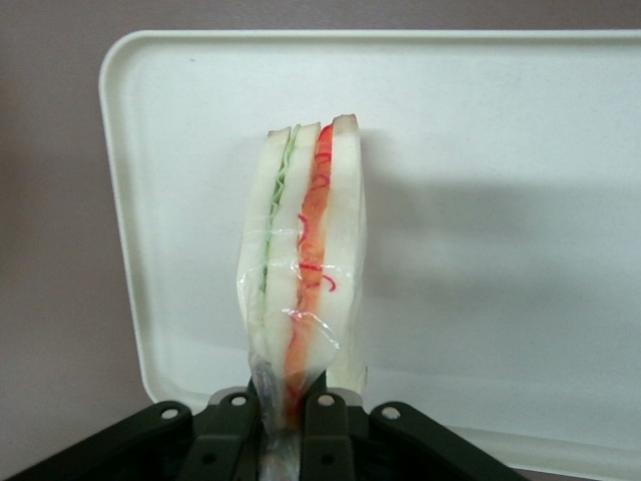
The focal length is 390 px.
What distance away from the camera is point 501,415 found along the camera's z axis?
0.264 m

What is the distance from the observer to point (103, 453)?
0.306ft

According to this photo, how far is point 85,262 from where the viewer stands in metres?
0.280

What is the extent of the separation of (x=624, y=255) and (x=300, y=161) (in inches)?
7.55

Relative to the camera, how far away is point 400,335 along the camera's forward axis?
25.6cm

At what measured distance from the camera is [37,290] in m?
0.295

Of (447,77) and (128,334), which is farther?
(128,334)

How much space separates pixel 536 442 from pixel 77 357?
0.350m

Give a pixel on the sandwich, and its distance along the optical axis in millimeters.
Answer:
(300, 291), 138 millimeters

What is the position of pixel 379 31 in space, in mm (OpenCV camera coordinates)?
(28, -109, 197)

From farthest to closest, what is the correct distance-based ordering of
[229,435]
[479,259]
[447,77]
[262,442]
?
[479,259]
[447,77]
[262,442]
[229,435]

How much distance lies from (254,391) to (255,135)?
0.154 m

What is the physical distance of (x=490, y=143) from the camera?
21.1cm

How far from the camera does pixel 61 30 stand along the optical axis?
23.0 cm

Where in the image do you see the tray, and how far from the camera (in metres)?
(521,120), 0.205 metres

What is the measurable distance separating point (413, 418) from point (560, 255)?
16.8 centimetres

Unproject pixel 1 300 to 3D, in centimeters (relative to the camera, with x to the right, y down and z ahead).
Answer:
(-25.3, 4.3, 30.4)

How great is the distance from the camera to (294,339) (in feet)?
0.431

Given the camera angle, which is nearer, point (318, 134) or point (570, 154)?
point (318, 134)
